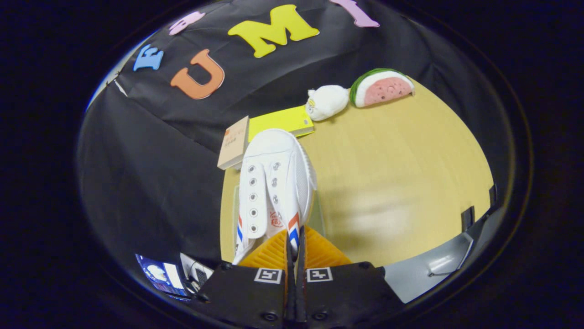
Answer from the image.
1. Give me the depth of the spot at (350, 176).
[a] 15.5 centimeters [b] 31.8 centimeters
a
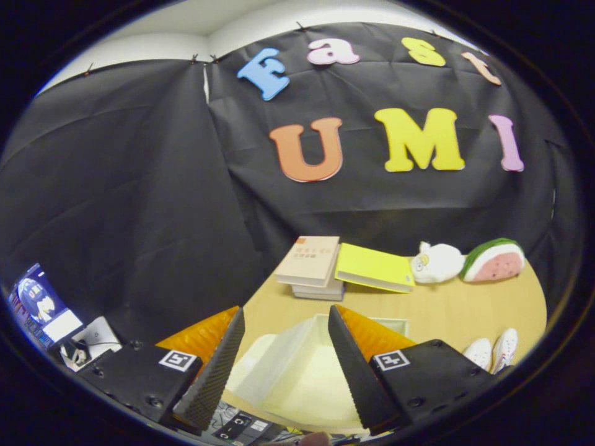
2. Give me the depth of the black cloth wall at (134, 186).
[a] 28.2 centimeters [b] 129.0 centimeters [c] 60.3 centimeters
c
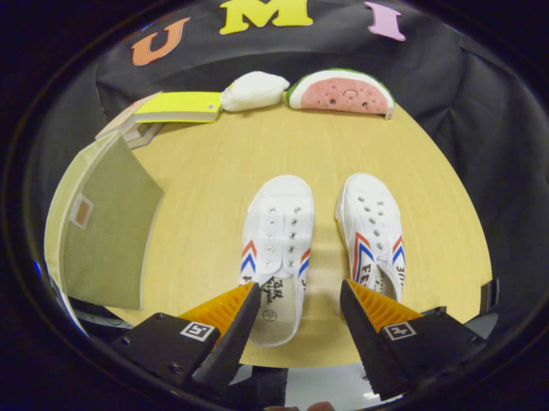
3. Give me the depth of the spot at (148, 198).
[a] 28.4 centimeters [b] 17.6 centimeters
a
